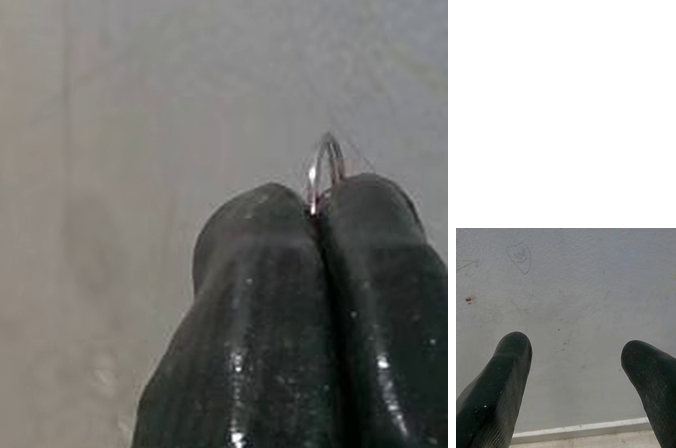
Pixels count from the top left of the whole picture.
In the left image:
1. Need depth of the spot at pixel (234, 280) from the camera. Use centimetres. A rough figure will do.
roughly 7 centimetres
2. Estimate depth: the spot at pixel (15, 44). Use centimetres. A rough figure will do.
roughly 37 centimetres
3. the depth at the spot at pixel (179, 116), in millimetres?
roughly 296 millimetres
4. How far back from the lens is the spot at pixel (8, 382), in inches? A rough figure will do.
roughly 18 inches
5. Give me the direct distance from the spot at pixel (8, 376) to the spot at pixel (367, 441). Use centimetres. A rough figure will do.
roughly 43 centimetres
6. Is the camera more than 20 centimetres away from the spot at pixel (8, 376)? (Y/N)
Y
